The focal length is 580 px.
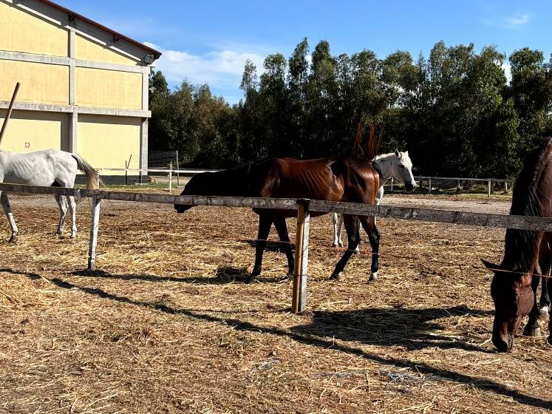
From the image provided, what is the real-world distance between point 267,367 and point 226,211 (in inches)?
489

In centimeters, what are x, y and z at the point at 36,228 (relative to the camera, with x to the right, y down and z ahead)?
(-493, 45, 1186)

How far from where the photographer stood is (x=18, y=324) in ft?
17.1

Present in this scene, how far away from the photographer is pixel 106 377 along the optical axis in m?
3.96

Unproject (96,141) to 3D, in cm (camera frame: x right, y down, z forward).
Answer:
(-931, -339, 2996)

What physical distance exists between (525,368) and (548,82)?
32.1 metres

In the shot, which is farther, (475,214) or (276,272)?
(276,272)

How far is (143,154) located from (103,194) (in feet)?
80.8

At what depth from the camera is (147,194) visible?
7.55 meters

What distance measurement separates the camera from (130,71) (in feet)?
99.4

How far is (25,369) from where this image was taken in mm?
4112

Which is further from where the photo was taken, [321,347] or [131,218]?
[131,218]

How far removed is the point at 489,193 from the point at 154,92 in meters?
48.9

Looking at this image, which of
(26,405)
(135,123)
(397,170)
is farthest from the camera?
(135,123)

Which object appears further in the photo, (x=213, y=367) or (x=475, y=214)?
(x=475, y=214)

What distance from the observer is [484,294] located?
22.5ft

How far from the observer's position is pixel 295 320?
5599mm

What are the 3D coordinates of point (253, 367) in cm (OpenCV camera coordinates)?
(-16, 117, 423)

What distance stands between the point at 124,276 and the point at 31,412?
4.24m

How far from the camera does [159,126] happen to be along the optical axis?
196 feet

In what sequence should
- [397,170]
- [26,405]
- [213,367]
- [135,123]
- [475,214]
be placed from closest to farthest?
1. [26,405]
2. [213,367]
3. [475,214]
4. [397,170]
5. [135,123]

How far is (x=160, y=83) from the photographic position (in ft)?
252

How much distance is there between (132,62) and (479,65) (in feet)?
63.0
